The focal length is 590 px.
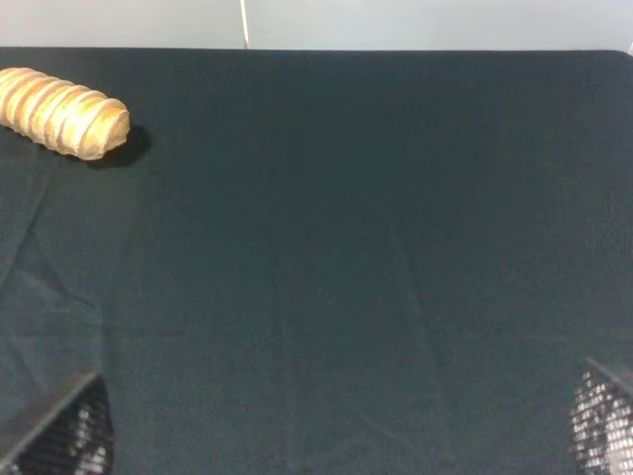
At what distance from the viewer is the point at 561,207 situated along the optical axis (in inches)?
19.62

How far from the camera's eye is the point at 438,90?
604 millimetres

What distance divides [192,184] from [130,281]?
107mm

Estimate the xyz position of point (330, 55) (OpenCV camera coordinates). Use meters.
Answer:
(0.018, -0.198, 0.638)

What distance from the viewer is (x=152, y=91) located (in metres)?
0.587

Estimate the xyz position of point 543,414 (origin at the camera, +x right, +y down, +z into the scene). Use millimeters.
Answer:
(144, 108, 378)

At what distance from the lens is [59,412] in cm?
9.4

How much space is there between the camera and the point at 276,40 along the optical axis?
630 millimetres

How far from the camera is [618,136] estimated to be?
0.560 m

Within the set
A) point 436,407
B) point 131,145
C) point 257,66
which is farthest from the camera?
point 257,66

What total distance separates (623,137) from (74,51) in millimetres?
552

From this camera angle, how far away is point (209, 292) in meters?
0.432

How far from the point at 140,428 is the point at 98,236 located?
0.544 ft

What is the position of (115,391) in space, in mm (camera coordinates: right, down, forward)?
(-126, 95, 381)

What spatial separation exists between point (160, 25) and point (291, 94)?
157mm

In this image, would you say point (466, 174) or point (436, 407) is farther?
point (466, 174)

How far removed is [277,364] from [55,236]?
20.6 cm

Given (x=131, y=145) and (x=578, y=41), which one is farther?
(x=578, y=41)

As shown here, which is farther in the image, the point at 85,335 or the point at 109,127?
the point at 109,127

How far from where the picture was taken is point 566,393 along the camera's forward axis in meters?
0.387

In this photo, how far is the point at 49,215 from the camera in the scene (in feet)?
1.565

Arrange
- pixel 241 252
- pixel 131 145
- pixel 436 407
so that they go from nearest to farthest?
pixel 436 407
pixel 241 252
pixel 131 145

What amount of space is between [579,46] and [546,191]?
238 millimetres
